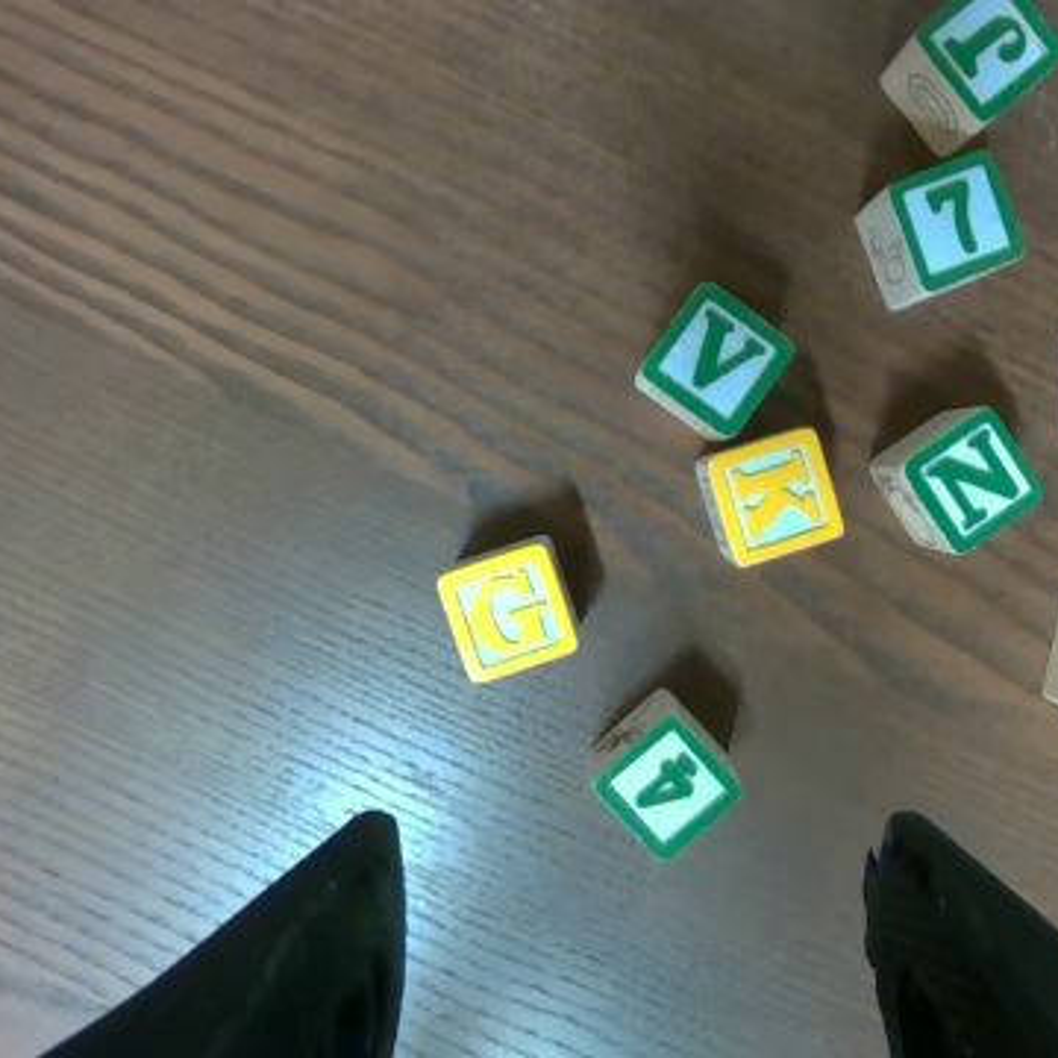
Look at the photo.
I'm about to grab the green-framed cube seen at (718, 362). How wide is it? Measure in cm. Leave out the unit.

3.0

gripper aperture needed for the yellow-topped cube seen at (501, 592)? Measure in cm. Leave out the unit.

3.1

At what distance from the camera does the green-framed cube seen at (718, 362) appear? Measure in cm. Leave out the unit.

24.6

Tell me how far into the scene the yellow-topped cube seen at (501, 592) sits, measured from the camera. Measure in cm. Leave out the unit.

24.8

